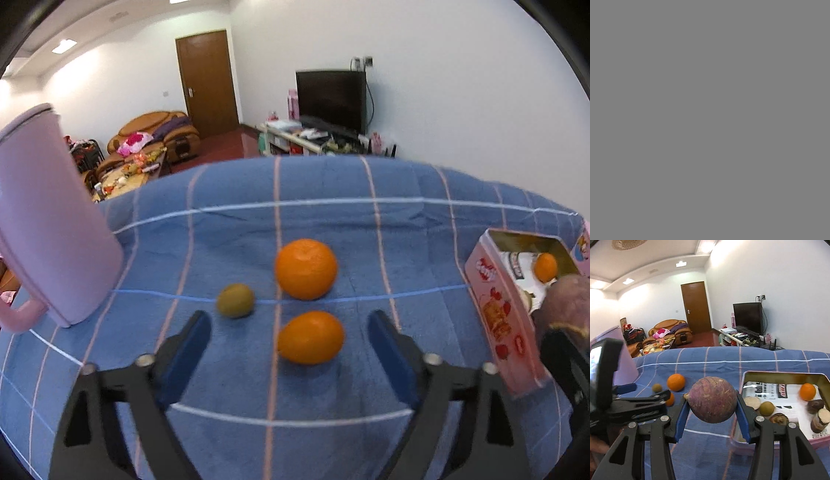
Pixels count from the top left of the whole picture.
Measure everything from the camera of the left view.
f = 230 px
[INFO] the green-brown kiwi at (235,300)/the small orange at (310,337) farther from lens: green-brown kiwi
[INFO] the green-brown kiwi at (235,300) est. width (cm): 2.9
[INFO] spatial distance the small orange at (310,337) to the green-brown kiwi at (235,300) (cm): 6.1
